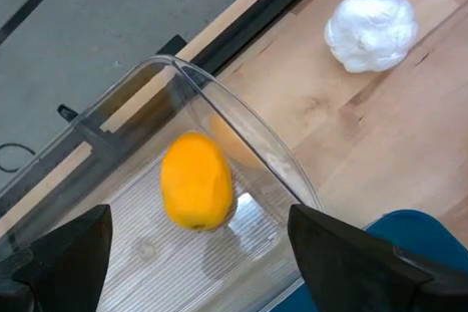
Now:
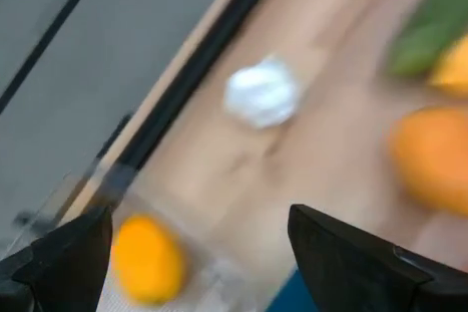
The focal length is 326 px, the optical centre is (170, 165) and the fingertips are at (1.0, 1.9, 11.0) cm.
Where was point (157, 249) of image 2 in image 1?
[214, 170]
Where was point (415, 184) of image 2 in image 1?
out of view
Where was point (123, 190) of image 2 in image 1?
[195, 91]
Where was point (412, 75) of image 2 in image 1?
out of view
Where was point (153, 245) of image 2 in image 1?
[210, 165]
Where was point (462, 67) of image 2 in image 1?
out of view
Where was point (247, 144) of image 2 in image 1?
[330, 88]
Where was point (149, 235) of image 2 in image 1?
[207, 153]
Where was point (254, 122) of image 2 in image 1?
[350, 64]
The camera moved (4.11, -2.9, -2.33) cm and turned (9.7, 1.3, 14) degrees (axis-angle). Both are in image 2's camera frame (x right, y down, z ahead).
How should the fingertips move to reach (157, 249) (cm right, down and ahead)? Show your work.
Match in image 1: (214, 170)
Lens distortion: small
Without the rotation = (214, 170) rotated by (-9.7, -1.3, -14) degrees = (214, 215)
Shift in x = 214 − 157 = 57 px
Pixels from centre = 214 − 170 = 44 px
Depth = (focal length × move right − pixels from centre × move ahead) / shift = (326 × 4.11 − 44 × (-2.33)) / 57 = (1339.86 − (-102.52)) / 57 = 1442.38 / 57 = 25.3 cm
Right of the camera = (x − centre x) × depth / focal length = (157 − 170) × 25.3 / 326 = -1.0 cm
Down from the camera = (y − centre y) × depth / focal length = (249 − 165) × 25.3 / 326 = 6.5 cm
From the fingertips = (right, down, depth) − fingertips = (-1.0, 6.5, 25.3) − (1.0, 1.9, 11.0) = (-2.0, 4.6, 14.3) cm
Is that point where the fingertips would close? no
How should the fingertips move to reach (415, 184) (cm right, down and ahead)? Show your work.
Match in image 1: out of view, so can't triangulate
Estimated depth ≈ 22.2 cm
Right of the camera ≈ 16.9 cm
Down from the camera ≈ 1.3 cm
From the fingertips = (right, down, depth) − fingertips = (16.9, 1.3, 22.2) − (1.0, 1.9, 11.0) = (15.9, -0.6, 11.2) cm
Is that point where the fingertips would close? no
